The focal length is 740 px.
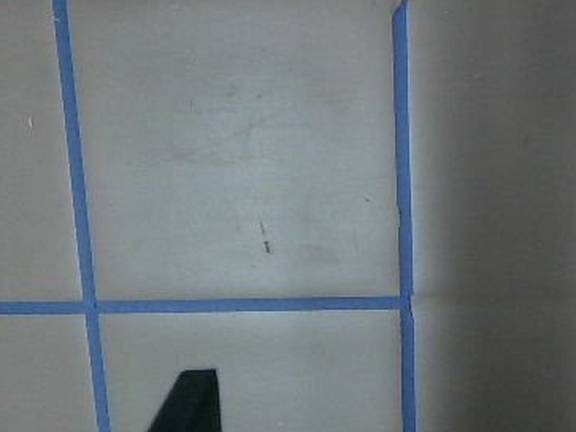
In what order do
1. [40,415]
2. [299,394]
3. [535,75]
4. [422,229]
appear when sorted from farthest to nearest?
[40,415], [299,394], [422,229], [535,75]

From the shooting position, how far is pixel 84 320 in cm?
57.9

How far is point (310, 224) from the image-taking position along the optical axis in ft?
1.75

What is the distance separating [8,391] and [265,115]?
29.6 centimetres

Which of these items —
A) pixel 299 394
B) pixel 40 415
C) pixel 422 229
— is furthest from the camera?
pixel 40 415

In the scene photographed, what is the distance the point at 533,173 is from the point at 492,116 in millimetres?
50

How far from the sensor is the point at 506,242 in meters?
0.51

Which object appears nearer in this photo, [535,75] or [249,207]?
[535,75]

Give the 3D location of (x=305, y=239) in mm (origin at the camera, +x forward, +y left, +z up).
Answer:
(536, -13, -16)

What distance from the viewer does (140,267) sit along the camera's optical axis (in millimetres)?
562

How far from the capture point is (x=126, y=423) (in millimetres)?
595

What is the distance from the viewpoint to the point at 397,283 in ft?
1.75

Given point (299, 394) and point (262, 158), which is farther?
point (299, 394)

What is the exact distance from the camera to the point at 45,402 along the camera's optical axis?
1.973 feet

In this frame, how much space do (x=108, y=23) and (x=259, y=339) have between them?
0.826ft

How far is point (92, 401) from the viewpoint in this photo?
59.5cm

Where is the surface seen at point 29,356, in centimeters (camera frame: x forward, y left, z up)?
(59.4, 19.4, -10.5)

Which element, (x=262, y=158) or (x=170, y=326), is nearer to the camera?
(x=262, y=158)

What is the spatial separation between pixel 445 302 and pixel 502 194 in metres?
0.09

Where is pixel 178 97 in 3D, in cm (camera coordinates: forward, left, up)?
(52.6, 7.7, 8.4)

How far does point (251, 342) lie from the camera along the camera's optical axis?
0.56m

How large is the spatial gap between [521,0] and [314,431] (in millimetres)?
348

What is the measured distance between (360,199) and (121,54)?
7.75 inches
